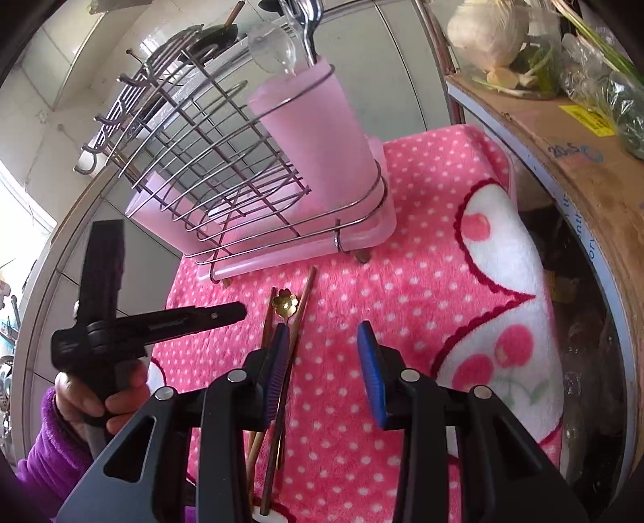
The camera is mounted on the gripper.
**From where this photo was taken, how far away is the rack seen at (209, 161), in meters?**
1.014 meters

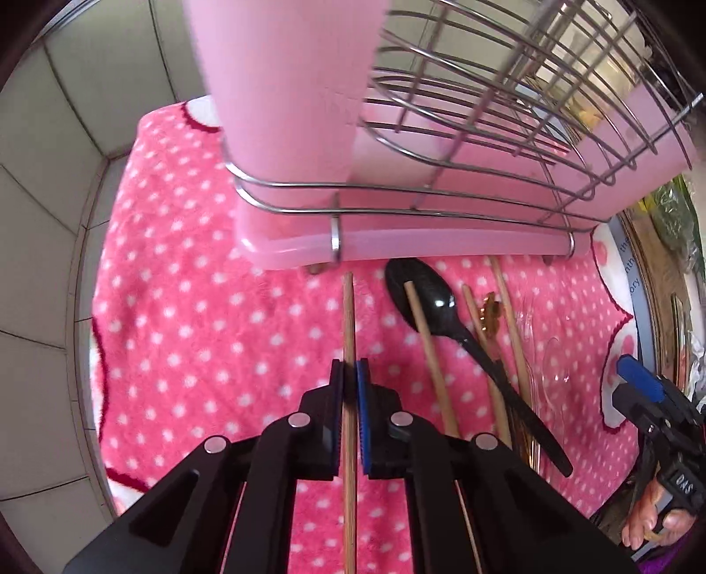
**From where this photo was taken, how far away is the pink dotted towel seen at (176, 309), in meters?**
0.122 meters

